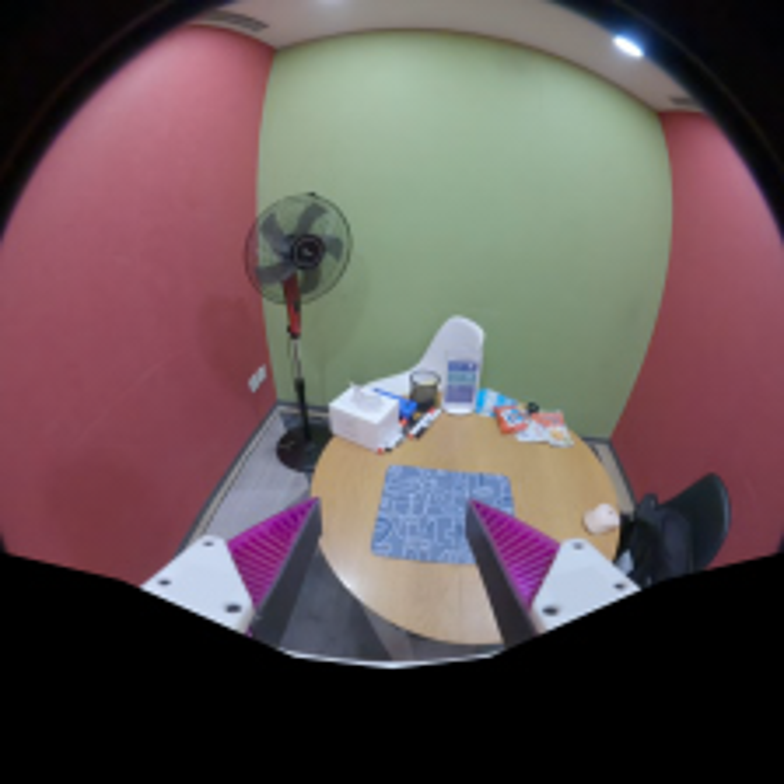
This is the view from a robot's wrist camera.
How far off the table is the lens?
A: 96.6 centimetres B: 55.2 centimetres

B

